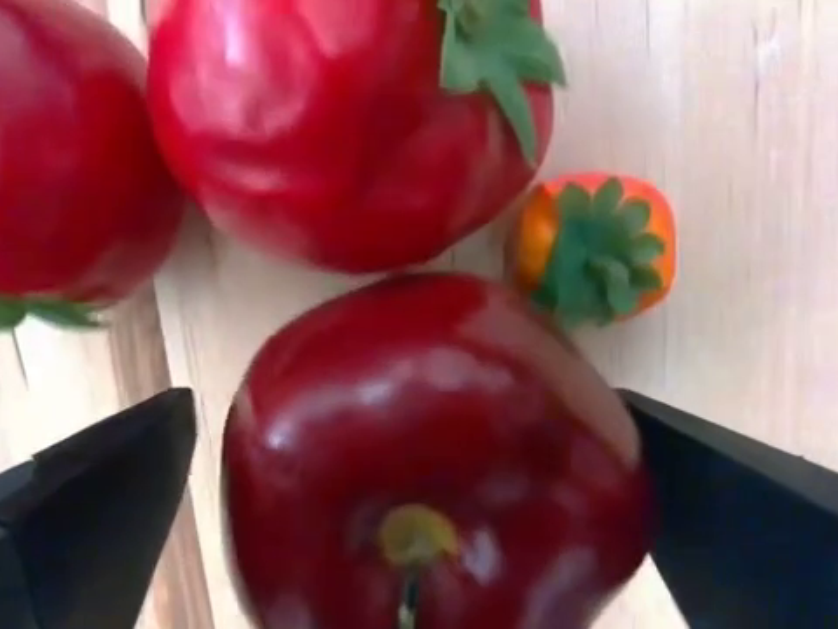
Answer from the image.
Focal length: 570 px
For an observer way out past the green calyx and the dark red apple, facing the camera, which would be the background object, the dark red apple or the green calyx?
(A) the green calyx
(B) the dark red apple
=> (B)
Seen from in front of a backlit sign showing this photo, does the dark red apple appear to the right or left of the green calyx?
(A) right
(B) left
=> (B)
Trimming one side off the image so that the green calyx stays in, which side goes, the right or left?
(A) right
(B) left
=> (B)
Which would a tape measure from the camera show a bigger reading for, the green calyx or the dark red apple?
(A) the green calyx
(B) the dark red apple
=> (A)
